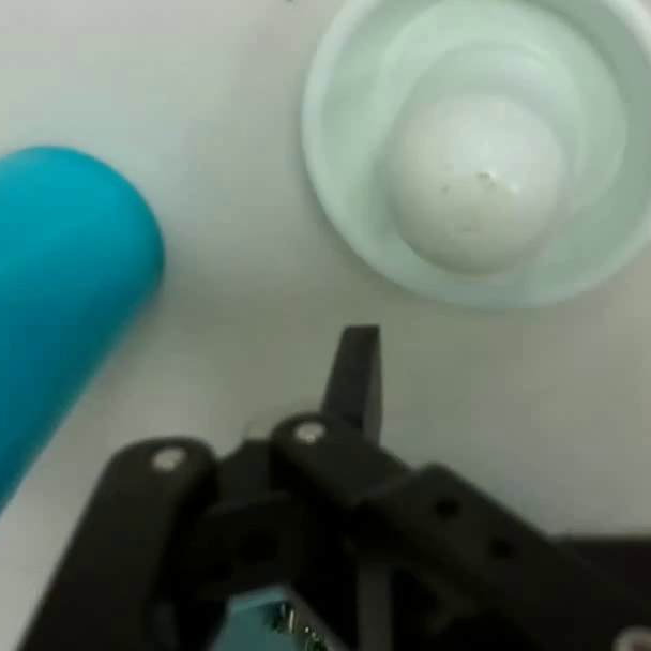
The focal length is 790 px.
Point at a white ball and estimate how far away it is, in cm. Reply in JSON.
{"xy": [477, 154], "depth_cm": 16.4}
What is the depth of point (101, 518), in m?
0.096
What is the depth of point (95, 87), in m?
0.238
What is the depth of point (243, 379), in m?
0.284
